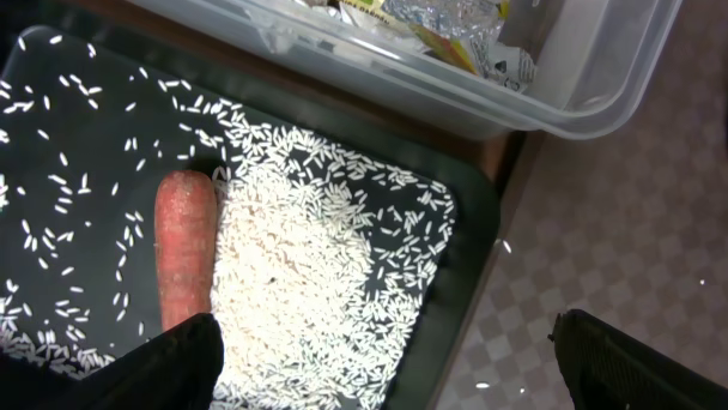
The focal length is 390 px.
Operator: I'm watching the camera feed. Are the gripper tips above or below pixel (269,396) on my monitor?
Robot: Above
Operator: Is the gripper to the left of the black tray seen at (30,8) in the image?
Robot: No
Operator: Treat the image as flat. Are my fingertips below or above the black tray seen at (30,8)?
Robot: Below
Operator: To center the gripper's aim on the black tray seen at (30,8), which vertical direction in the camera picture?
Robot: Up
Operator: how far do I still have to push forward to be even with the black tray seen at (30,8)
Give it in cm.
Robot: 14.7 cm
